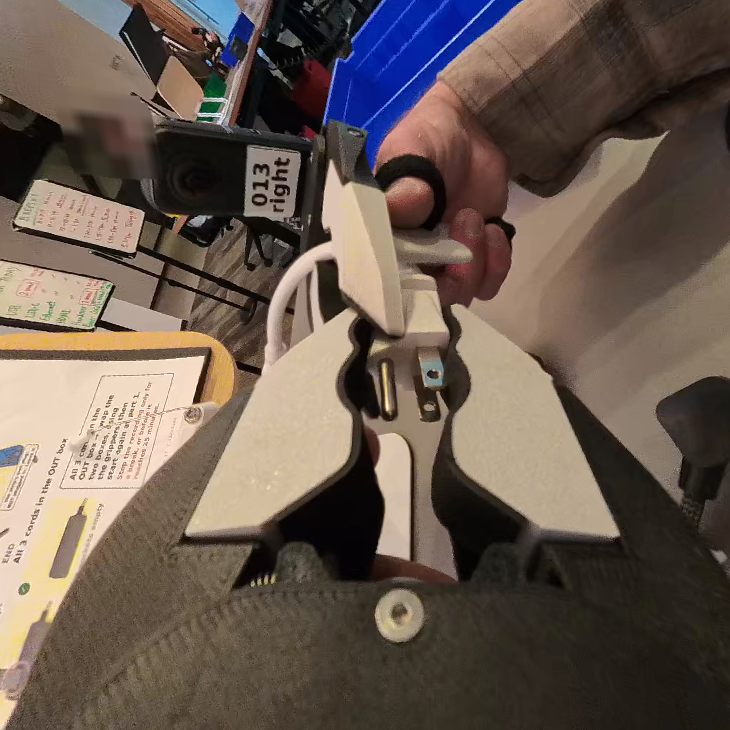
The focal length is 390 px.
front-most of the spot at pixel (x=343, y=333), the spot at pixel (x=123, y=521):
the spot at pixel (x=123, y=521)
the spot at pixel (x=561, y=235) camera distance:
28.6 cm
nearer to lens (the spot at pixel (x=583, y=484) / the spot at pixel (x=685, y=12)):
the spot at pixel (x=583, y=484)
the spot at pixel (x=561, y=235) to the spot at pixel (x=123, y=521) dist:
31.8 cm
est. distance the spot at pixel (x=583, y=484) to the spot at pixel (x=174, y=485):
7.3 cm
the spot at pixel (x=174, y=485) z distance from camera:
7.4 cm
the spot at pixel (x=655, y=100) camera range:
19.6 cm
